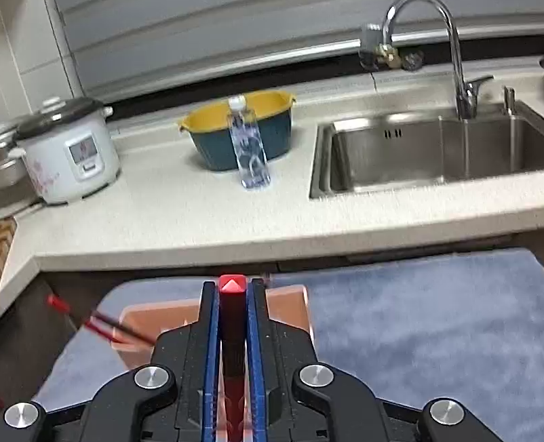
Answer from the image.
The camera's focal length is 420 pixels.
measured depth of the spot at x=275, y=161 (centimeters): 93.4
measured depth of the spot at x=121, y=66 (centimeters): 117.5
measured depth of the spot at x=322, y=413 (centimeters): 7.0
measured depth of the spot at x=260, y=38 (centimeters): 109.0
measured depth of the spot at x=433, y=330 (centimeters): 47.4
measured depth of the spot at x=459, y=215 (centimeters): 60.2
